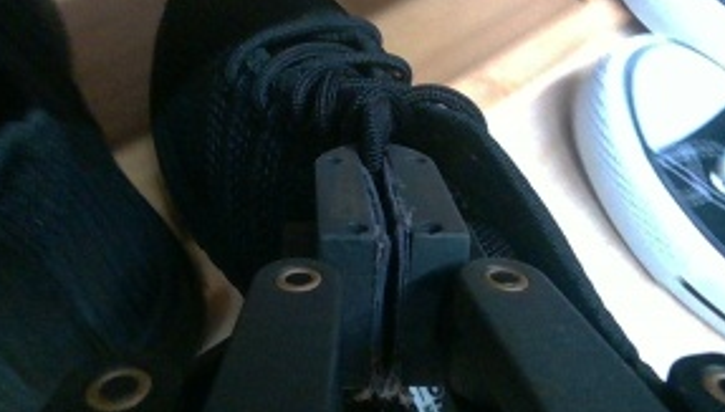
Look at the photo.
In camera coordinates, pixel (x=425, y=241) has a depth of 8.1 cm.
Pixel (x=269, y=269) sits 7.7 cm from the camera.
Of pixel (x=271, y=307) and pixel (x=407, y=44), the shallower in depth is pixel (x=271, y=307).
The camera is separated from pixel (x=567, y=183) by 26.5 cm.
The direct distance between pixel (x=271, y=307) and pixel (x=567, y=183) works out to 22.5 cm.
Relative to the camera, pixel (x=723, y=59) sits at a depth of 28.9 cm.
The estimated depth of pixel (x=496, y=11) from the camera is 29.9 cm.
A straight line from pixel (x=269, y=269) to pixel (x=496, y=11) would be 26.5 cm long.
